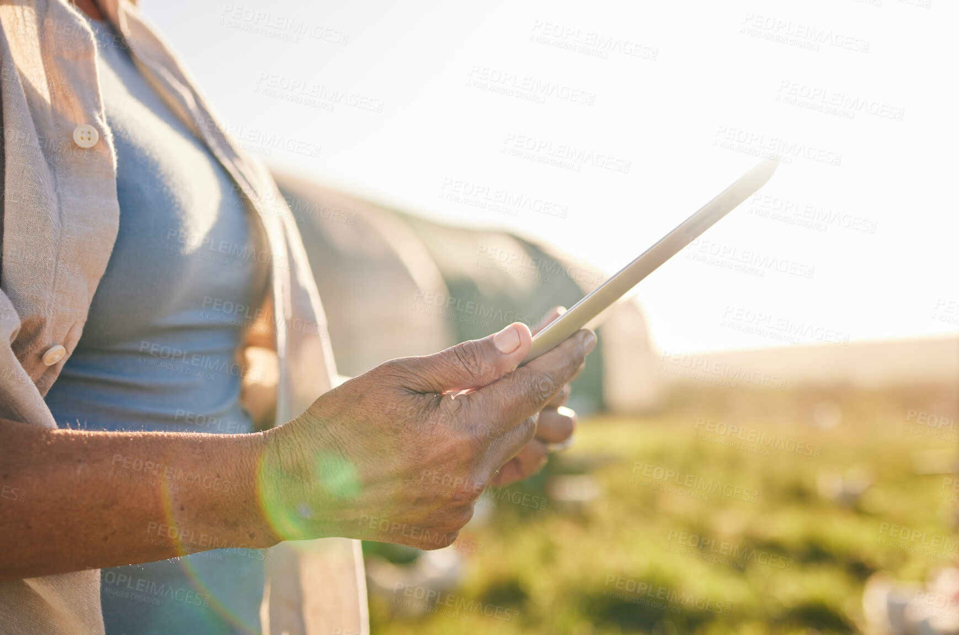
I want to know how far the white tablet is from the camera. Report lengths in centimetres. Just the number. 32.7
